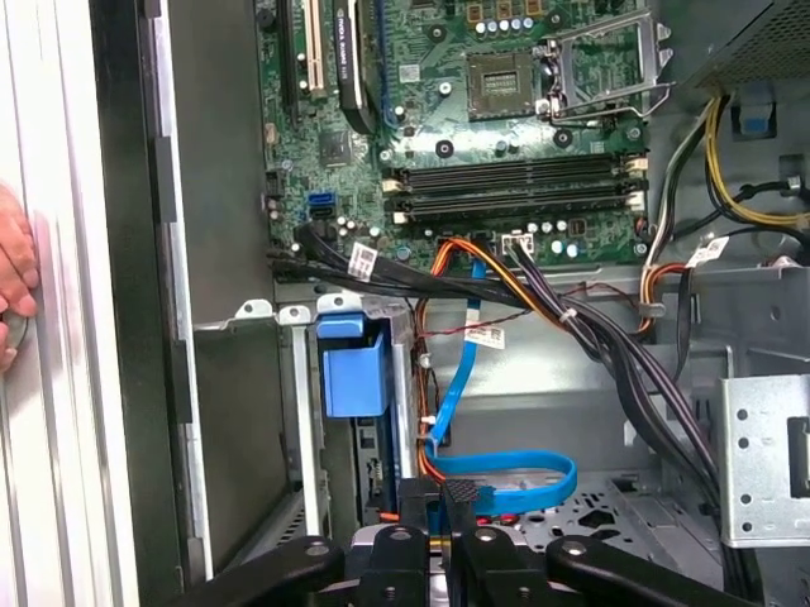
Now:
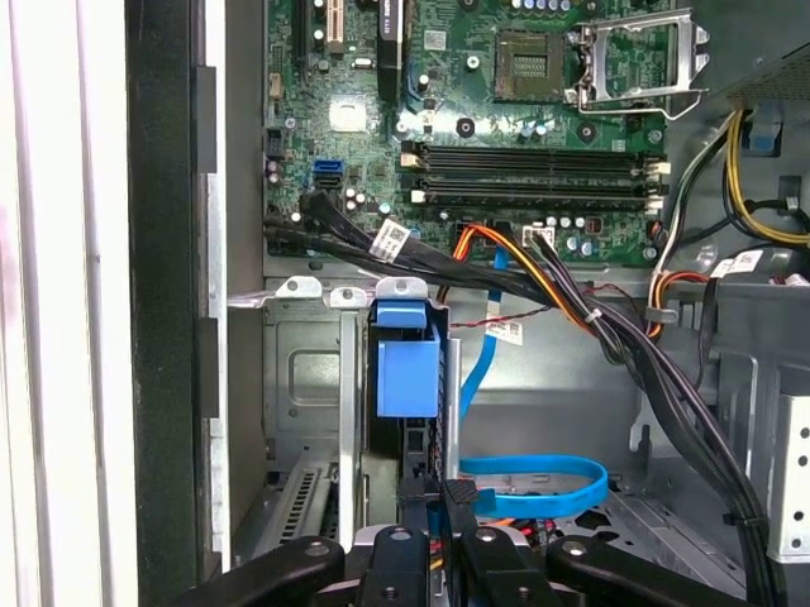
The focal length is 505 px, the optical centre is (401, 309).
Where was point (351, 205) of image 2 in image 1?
[343, 232]
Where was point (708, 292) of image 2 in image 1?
[683, 283]
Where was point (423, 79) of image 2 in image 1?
[398, 110]
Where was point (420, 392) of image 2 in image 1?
[365, 394]
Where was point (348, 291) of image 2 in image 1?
[294, 309]
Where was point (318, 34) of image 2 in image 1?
[302, 84]
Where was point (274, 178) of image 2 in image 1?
[274, 215]
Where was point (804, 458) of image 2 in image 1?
[744, 440]
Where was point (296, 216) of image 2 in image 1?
[296, 247]
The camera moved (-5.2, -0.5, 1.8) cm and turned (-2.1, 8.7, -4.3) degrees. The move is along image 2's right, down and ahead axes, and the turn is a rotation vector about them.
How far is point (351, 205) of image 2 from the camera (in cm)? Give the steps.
In image 1: (343, 232)
Lens distortion: small
With the camera's turn undone = (343, 232) rotated by (2.1, -8.7, 4.3) degrees = (270, 203)
Shift in x = 270 - 351 = -81 px
Pixels from centre = 270 - 401 = -131 px
Depth = (focal length * move right - pixels from centre * move ahead) / shift = (505 * (-5.2) - (-131) * 1.8) / (-81) = (-2626 - (-235.8)) / (-81) = -2390.2 / (-81) = 29.5 cm
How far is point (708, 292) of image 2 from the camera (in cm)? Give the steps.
In image 1: (683, 283)
Lens distortion: small
With the camera's turn undone = (683, 283) rotated by (2.1, -8.7, 4.3) degrees = (592, 284)
Shift in x = 592 - 708 = -116 px
Pixels from centre = 592 - 401 = 191 px
Depth = (focal length * move right - pixels from centre * move ahead) / shift = (505 * (-5.2) - 191 * 1.8) / (-116) = (-2626 - 343.8) / (-116) = -2969.8 / (-116) = 25.6 cm
